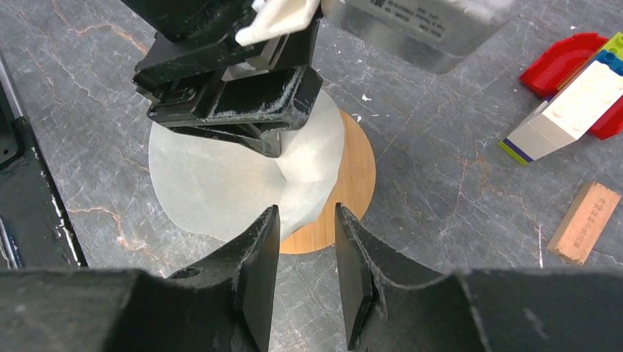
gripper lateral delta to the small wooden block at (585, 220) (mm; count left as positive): -247
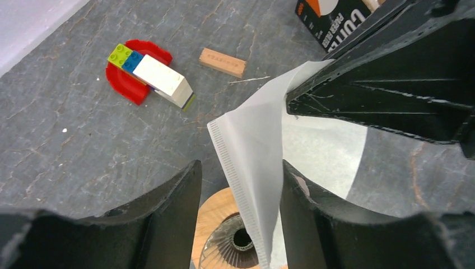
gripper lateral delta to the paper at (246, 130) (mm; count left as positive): -6
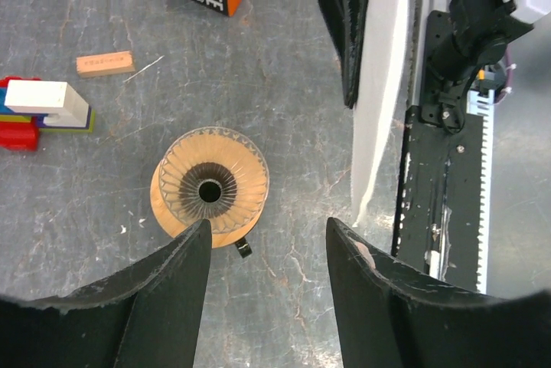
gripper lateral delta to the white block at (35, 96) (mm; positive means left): +265
